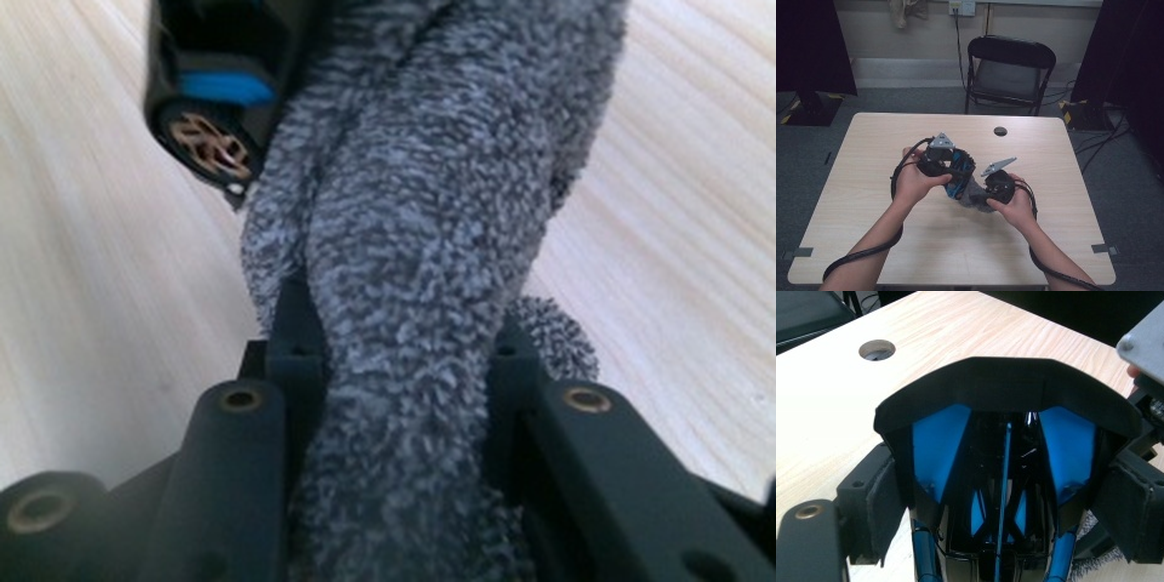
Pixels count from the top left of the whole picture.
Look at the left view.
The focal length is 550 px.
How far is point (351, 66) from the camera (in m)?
0.079
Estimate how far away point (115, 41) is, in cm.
23.8
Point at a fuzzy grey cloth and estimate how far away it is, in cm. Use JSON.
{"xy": [430, 291], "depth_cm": 7.1}
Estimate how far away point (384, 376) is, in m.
0.068
